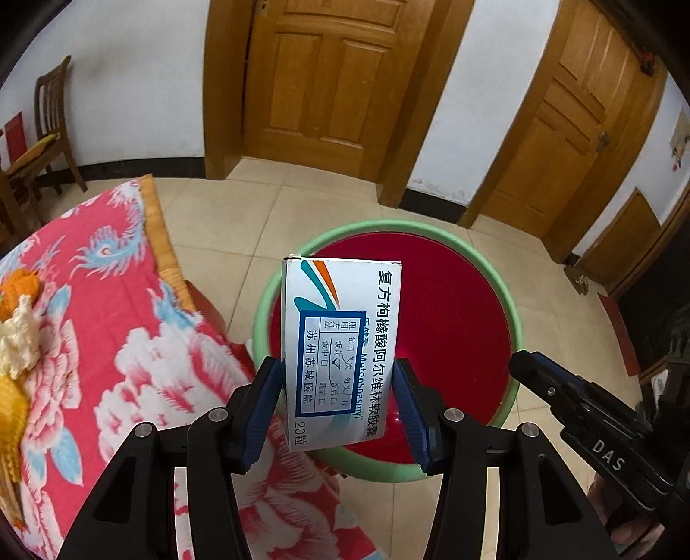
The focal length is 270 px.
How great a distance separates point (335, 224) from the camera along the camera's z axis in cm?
110.9

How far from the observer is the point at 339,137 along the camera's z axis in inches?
47.55

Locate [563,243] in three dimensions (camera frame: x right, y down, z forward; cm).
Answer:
(155.4, -36.0, 134.0)

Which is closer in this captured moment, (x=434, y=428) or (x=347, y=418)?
(x=434, y=428)

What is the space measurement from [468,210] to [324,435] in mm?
1411

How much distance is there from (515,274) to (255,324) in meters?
1.440

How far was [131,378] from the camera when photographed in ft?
0.403

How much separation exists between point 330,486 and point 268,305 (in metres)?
0.142

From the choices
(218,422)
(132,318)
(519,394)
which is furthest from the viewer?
(519,394)

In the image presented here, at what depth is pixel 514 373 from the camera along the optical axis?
0.140m

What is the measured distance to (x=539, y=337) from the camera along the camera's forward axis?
98.2cm

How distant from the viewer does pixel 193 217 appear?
0.989m

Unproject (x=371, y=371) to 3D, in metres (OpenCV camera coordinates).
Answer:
(0.014, 0.034, 0.114)

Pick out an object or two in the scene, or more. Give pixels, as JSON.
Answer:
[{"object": "red floral cloth", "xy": [85, 345]}]

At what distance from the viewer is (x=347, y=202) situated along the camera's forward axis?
4.015 ft

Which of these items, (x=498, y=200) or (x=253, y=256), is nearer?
(x=253, y=256)

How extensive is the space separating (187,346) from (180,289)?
47mm

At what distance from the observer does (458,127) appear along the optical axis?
897mm
